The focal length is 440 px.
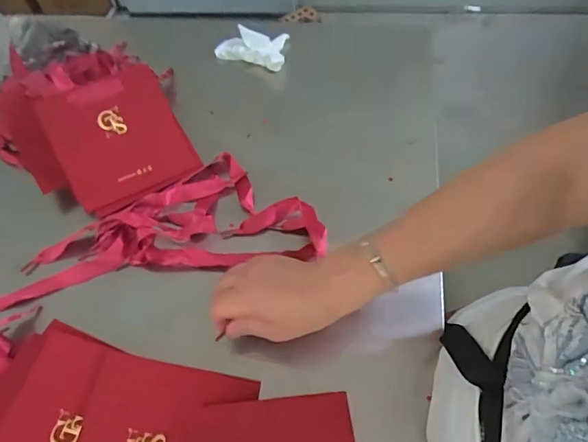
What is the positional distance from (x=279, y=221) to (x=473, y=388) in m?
0.267

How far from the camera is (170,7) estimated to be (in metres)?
2.160

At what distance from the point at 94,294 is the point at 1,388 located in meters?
0.127

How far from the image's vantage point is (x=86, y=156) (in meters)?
0.529

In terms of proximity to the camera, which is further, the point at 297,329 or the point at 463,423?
the point at 297,329

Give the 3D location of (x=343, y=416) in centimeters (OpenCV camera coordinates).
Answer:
(4.4, 17.4, 39.6)

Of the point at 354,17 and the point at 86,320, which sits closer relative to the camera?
the point at 86,320

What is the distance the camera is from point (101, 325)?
51.4 cm

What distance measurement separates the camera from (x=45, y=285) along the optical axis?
48.8 cm

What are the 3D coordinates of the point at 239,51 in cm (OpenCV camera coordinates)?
(-8.2, -25.4, 66.5)

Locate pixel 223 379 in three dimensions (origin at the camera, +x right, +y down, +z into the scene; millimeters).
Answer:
(-65, 144, 404)

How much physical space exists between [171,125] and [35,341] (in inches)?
11.23

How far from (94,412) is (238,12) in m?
2.165

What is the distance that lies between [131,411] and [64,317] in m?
0.176

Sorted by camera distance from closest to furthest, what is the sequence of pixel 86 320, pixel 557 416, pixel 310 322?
pixel 557 416 < pixel 310 322 < pixel 86 320

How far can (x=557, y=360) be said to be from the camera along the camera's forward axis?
0.262m

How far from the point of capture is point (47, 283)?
489mm

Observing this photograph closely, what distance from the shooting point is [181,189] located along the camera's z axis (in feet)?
1.765

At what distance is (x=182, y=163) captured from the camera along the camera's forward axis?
55.7 cm

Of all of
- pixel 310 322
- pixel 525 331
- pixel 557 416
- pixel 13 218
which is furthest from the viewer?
pixel 13 218

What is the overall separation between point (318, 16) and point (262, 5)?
299 mm

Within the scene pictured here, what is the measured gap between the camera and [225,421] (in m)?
0.386

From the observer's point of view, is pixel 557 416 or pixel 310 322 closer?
pixel 557 416
